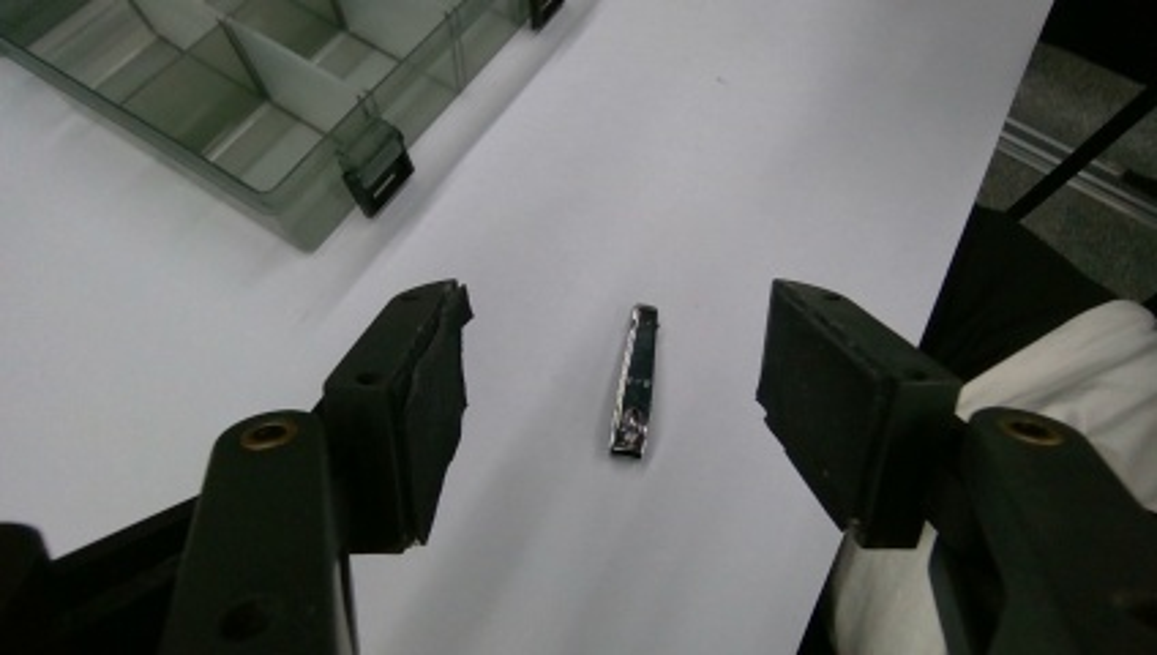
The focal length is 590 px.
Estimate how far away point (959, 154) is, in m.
0.261
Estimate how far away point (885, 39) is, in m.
0.284
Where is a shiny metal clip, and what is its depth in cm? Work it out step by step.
Pixel: (637, 383)
Edge pixels: (626, 453), (647, 307)
Size in the image = √((647 - 626)² + (453 - 307)²) = 148 px
Real size ≈ 5.4 cm
Depth = focal length · real size / size in the image = 590 · 5.4 / 148 = 21.5 cm
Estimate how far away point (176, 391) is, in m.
0.199
